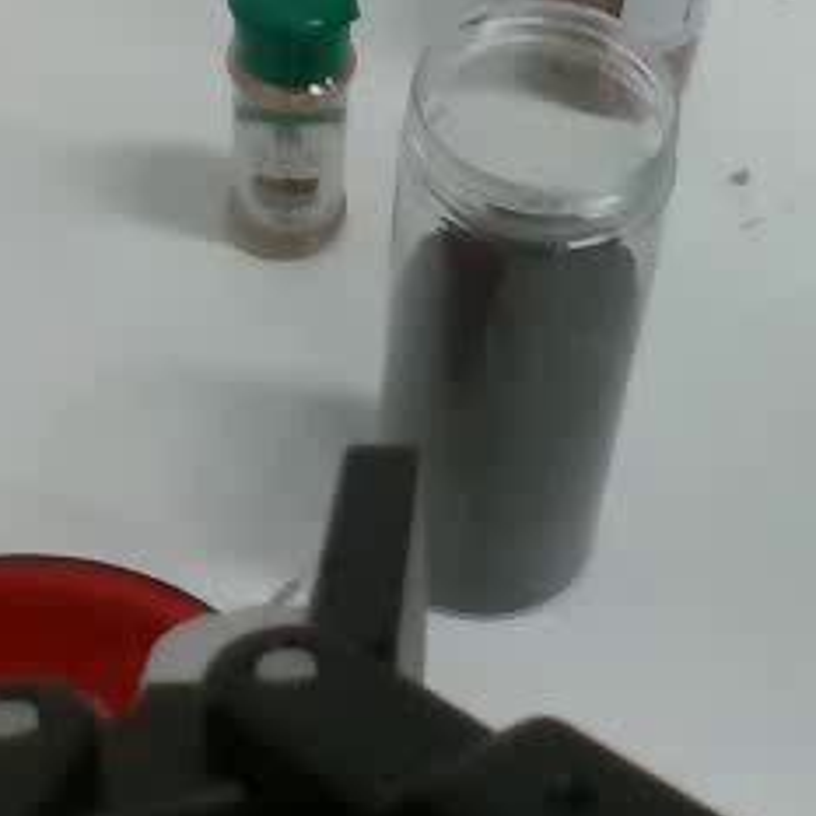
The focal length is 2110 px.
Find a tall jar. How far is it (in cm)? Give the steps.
Location: (537, 131)
Edges: (394, 296), (638, 321)
Size in the image = √((638 - 394)² + (321 - 296)²) = 245 px
Physical size ≈ 5.8 cm
Depth = focal length · physical size / size in the image = 2110 · 5.8 / 245 = 50.0 cm
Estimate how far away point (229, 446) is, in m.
0.62
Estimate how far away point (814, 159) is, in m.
0.71
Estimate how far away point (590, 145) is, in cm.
46.4
